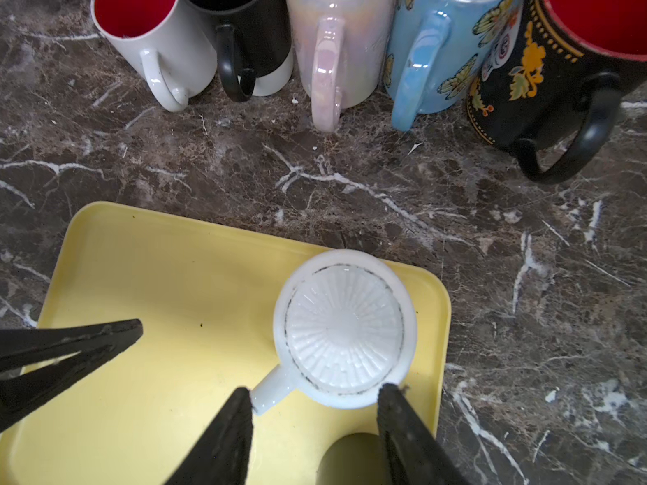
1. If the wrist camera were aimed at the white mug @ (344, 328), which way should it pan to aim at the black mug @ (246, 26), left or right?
left
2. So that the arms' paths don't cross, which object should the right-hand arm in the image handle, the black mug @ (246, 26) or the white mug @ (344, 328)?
the white mug
